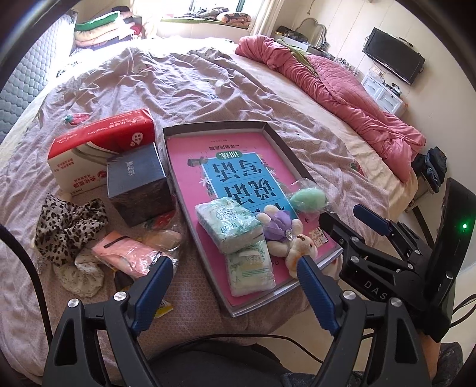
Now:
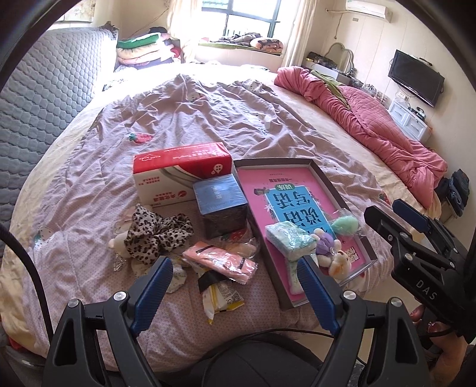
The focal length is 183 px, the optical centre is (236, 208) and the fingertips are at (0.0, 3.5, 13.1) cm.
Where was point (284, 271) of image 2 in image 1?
[221, 266]
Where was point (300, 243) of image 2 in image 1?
[237, 229]
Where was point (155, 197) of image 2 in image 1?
[75, 183]
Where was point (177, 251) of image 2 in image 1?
[91, 245]
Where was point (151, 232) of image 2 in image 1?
[59, 227]
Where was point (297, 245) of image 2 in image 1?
[232, 232]
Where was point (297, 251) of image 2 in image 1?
[232, 240]
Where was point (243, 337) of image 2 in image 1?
[182, 346]
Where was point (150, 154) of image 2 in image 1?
[68, 134]
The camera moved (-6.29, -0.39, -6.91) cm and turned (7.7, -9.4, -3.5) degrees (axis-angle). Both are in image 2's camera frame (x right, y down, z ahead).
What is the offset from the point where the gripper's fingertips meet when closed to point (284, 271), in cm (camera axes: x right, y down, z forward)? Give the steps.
Match in image 1: (221, 266)
Lens distortion: too large to triangulate
Depth by eye ~ 26.6 cm
Right of the camera ~ 7.5 cm
Down from the camera ~ 9.8 cm
From the fingertips = (right, down, depth) - fingertips = (7.5, 9.8, 26.6) - (0.0, 3.5, 13.1) = (7.5, 6.3, 13.5) cm
Is that point where the fingertips would close? no
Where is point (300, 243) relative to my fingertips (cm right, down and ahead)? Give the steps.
Match in image 1: (237, 229)
Lens distortion: too large to triangulate
Depth by eye ~ 24.8 cm
Right of the camera ~ 9.2 cm
Down from the camera ~ 5.0 cm
From the fingertips = (right, down, depth) - fingertips = (9.2, 5.0, 24.8) - (0.0, 3.5, 13.1) = (9.2, 1.5, 11.7) cm
Is that point where the fingertips would close? no
